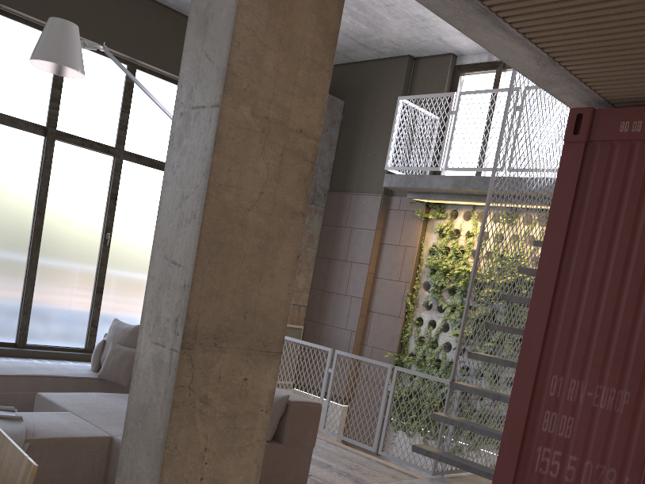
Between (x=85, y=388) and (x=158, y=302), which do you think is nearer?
(x=158, y=302)

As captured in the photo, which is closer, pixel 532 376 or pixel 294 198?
pixel 294 198

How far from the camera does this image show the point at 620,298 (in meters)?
4.50

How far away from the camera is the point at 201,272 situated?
2.77m

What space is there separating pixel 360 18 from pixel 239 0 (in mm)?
7016

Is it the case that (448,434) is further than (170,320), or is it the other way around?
(448,434)

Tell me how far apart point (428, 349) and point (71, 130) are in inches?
223

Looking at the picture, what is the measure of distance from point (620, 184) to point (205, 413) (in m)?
3.26

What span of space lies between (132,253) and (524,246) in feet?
18.6

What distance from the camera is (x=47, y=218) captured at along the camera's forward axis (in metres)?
9.71

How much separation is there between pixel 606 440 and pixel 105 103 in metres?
8.23

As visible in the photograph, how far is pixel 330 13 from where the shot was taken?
10.3ft

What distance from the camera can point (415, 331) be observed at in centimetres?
965

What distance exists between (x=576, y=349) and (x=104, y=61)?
26.0ft

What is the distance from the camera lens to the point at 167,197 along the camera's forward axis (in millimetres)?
2964

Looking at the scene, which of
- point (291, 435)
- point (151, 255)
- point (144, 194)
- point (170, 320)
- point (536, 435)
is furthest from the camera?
point (144, 194)

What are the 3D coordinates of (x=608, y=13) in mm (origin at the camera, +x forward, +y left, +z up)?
(3693, -1446, 1135)

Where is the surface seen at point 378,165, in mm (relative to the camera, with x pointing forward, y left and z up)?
(10465, -821, 1101)

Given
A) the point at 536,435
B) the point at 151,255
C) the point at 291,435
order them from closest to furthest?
the point at 151,255
the point at 536,435
the point at 291,435

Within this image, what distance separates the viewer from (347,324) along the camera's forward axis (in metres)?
10.3

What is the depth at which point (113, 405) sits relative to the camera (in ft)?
17.6

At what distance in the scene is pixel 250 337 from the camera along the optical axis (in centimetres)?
296

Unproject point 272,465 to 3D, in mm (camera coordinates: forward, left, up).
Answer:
(4921, 368, -1624)
